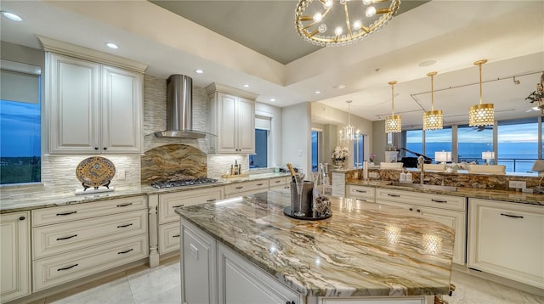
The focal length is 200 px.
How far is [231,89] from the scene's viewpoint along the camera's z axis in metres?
3.54

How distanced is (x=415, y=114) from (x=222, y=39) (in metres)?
7.60

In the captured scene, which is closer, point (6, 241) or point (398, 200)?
point (6, 241)

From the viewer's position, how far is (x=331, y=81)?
3.21 m

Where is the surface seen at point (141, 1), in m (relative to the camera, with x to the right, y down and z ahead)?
(-1.32, -1.52, 2.00)

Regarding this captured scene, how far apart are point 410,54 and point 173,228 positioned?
3.63 m

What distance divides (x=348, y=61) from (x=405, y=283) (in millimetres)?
2537

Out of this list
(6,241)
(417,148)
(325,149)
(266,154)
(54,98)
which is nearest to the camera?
(6,241)

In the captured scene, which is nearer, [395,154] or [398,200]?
[398,200]

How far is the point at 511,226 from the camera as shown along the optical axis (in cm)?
202

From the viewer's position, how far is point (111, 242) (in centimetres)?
222

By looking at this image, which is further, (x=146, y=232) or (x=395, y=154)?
(x=395, y=154)

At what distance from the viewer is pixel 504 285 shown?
2113 millimetres

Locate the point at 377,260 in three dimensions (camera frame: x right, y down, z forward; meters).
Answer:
(0.46, 0.47, 0.87)

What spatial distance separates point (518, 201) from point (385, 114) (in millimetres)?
6047

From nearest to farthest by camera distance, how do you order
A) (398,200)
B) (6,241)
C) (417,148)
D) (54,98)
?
(6,241) → (54,98) → (398,200) → (417,148)

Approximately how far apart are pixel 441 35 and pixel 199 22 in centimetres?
258

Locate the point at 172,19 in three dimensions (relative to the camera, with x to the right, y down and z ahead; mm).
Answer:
(-1105, -1472, 2191)

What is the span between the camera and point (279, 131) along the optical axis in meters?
5.03

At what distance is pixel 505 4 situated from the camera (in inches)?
63.7

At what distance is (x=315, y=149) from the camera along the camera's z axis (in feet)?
24.3

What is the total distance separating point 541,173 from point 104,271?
5278mm

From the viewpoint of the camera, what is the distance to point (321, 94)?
396cm
